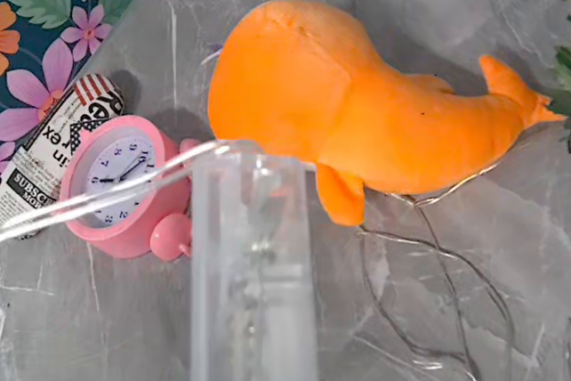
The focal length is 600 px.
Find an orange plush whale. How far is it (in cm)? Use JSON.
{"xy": [358, 101], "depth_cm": 37.1}
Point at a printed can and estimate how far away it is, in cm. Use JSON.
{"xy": [52, 156], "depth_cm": 53.6}
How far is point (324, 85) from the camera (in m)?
0.374
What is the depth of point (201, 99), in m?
0.531
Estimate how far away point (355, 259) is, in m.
0.408
